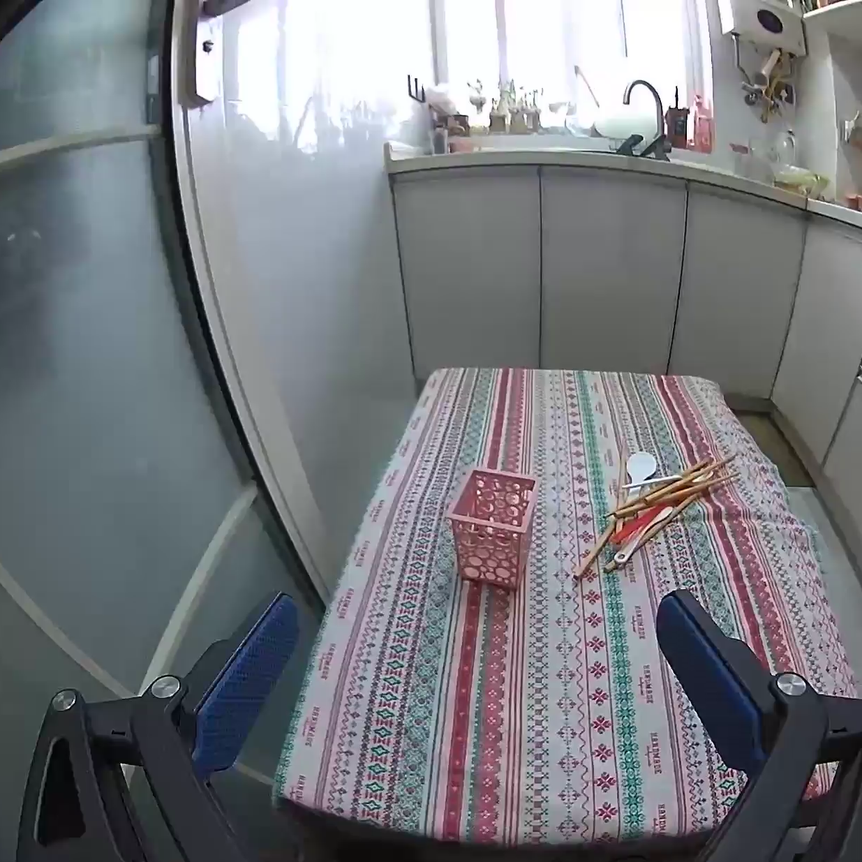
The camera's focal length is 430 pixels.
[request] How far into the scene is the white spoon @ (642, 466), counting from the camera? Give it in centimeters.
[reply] Approx. 59.3 cm.
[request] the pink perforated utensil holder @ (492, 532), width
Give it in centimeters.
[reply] Approx. 7.4 cm.
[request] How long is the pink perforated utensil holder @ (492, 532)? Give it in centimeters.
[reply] Approx. 12.1 cm.
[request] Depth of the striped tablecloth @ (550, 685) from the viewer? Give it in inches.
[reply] Approx. 14.1 in.
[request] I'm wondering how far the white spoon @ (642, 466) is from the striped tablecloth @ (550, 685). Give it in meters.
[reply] Approx. 0.355 m.
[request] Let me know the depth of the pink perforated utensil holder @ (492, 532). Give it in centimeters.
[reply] Approx. 39.6 cm.
